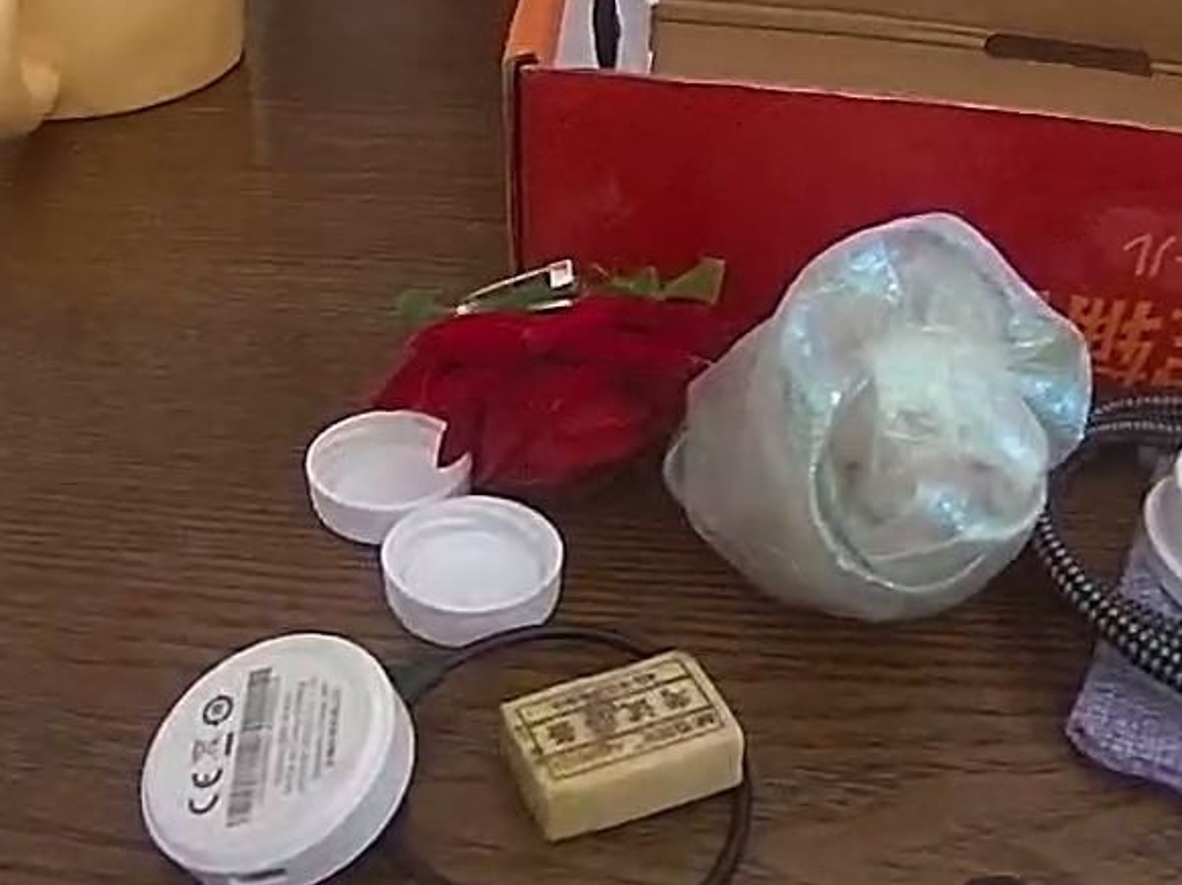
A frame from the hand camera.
[request] In a mirror-image copy of the picture, is the crumpled pale-green wrapper ball farther right than the red fabric flower at column 539, row 390?
[reply] No
[request] Would cropping away the left half of the photo leave the white round disc in it?
[reply] No
[request] Is it untrue that the crumpled pale-green wrapper ball is not left of the red fabric flower at column 539, row 390?
[reply] No
[request] If someone accidentally deleted half the image and the white round disc vanished, which half went, left or right?
[reply] Left
[request] Suppose the open red cardboard box at column 1178, row 299 gets bumped leftward in the photo. Does that move it toward the centre?
[reply] Yes
